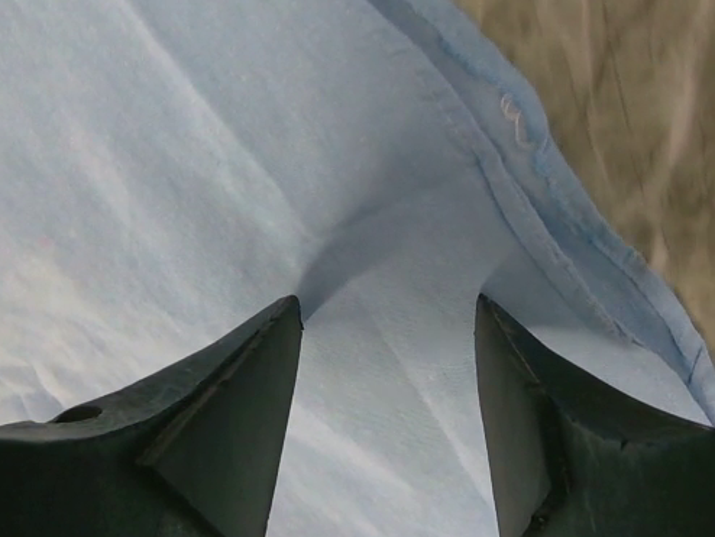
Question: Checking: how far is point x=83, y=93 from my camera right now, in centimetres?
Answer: 14.0 cm.

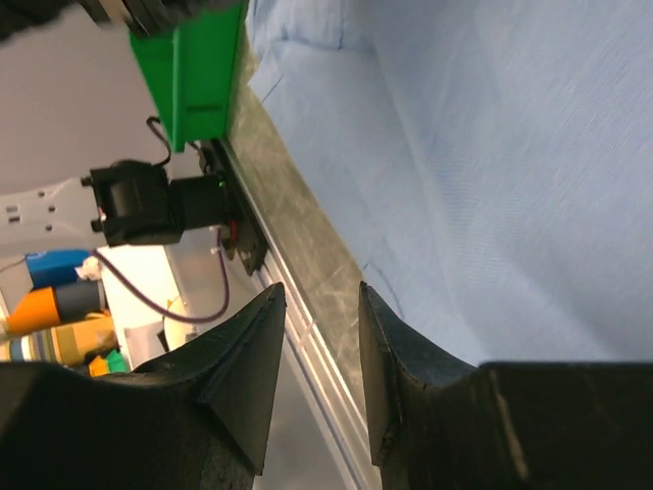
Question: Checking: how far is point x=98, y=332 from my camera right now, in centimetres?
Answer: 246.6 cm.

